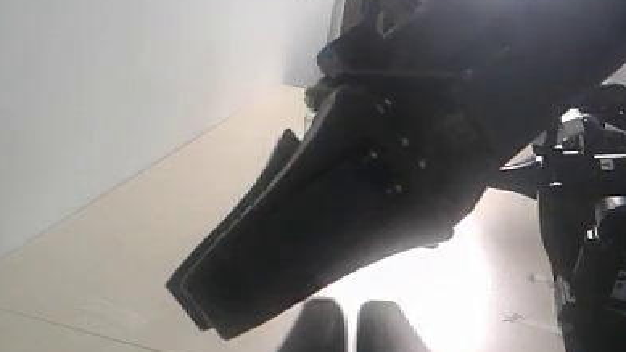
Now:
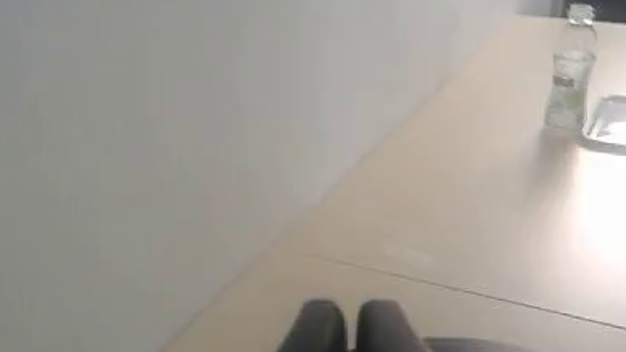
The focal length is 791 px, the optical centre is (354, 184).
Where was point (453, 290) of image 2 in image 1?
out of view
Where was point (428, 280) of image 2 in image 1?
[132, 342]
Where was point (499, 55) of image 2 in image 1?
[259, 120]
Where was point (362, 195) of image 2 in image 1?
[76, 244]
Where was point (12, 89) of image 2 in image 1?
out of view
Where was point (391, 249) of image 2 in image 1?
[96, 306]
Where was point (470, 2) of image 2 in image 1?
[229, 58]
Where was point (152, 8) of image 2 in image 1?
out of view
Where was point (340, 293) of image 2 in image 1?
out of view
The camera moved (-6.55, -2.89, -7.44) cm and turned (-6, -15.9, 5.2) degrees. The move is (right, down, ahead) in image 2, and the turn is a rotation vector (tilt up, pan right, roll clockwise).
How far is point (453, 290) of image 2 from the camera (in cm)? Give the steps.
In image 1: out of view, so can't triangulate
Estimated depth ≈ 85.0 cm
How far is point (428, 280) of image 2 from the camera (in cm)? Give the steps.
In image 1: (132, 342)
Lens distortion: small
With the camera's turn undone = (132, 342) rotated by (6, 15.9, -5.2) degrees = (369, 262)
Parallax in x = 369 - 428 = -59 px
Pixels from centre = 369 - 354 = 15 px
Depth = (focal length · move right - pixels from centre · move ahead) / parallax = (791 · (-6.55) - 15 · (-7.44)) / (-59) = (-5181.05 - (-111.6)) / (-59) = -5069.45 / (-59) = 85.9 cm
